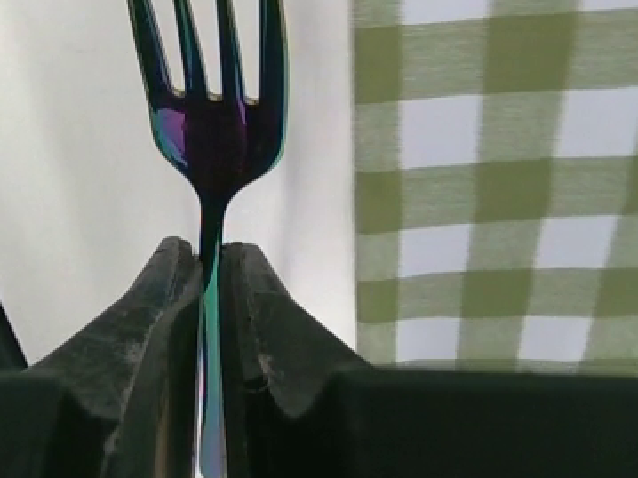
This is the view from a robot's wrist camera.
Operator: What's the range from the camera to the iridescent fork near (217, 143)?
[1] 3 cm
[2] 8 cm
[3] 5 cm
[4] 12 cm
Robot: 4
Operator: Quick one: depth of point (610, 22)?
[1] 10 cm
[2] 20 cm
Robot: 2
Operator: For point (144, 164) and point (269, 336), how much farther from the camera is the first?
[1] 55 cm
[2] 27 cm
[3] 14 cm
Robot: 3
